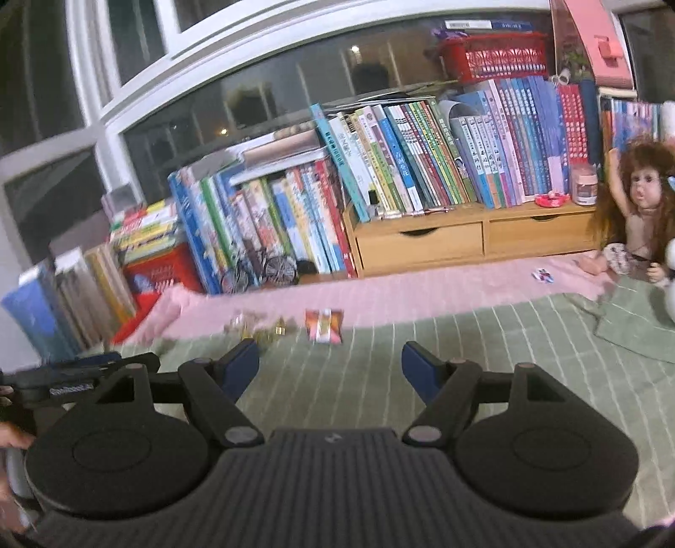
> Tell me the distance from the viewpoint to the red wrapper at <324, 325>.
44.6 centimeters.
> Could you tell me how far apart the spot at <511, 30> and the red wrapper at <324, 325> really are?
61.2 centimeters.
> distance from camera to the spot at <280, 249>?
64.7 centimeters.
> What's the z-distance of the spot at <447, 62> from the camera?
48.5 centimeters.
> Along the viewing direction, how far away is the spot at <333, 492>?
3.9 centimeters.
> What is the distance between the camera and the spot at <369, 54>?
63.7 centimeters.
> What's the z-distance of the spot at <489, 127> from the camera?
43.4 centimeters.
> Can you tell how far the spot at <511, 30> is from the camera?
37.0 centimeters.
